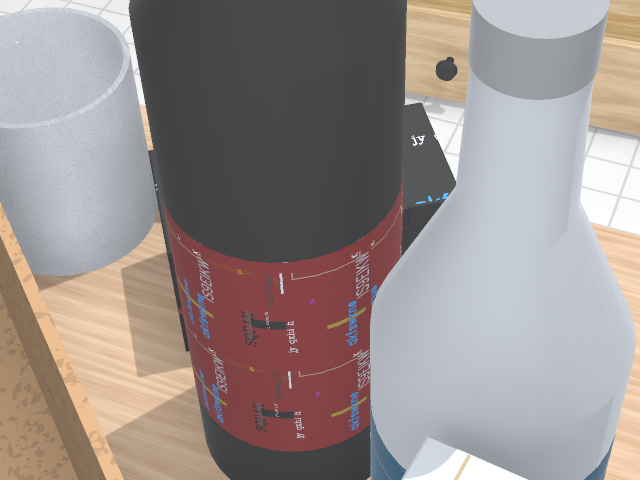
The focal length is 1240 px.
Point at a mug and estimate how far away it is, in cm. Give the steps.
Location: (78, 158)
Edge pixels: (43, 8), (91, 270)
Size in pixels = sqrt((91 - 43)**2 + (270 - 8)**2) = 266 px
True size ~ 13.2 cm
Depth = focal length * true size / size in pixels = 1240 * 13.2 / 266 = 61.5 cm
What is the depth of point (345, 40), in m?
0.36
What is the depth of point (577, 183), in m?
0.30
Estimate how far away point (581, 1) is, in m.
0.27
